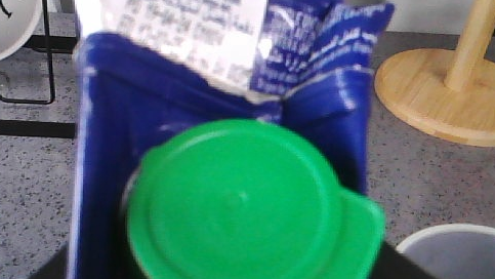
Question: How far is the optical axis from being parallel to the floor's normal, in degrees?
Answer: 50

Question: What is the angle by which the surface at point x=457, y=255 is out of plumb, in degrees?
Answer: 14

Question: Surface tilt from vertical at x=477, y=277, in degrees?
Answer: 25

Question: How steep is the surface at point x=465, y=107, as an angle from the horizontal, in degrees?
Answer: 4

